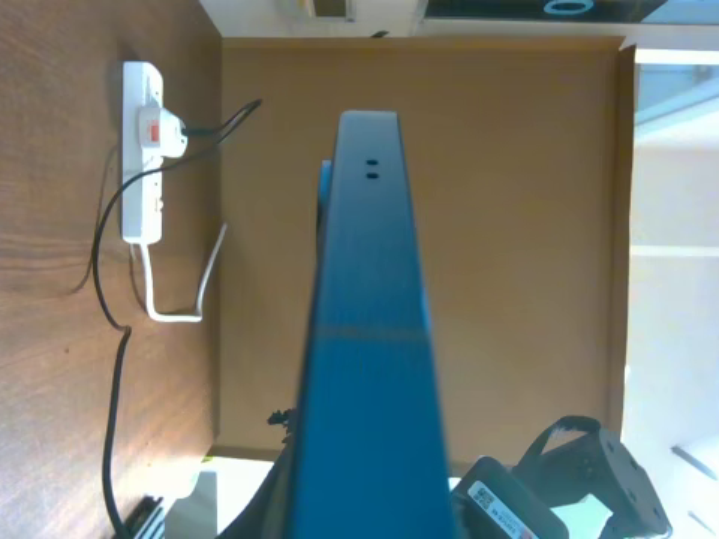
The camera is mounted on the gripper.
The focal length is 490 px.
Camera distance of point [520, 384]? 947 millimetres.
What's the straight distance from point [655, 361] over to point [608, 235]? 1377 millimetres.
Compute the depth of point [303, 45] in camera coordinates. 948 millimetres.
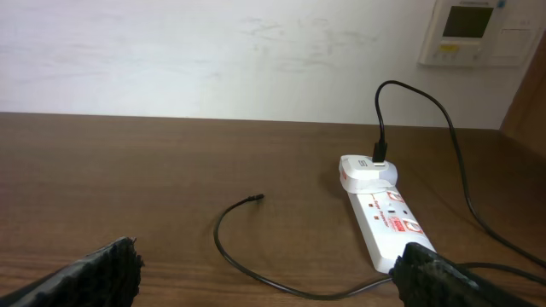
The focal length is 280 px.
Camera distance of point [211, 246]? 309 millimetres.
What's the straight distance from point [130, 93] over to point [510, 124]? 841 millimetres.
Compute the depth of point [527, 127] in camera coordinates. 578 millimetres.
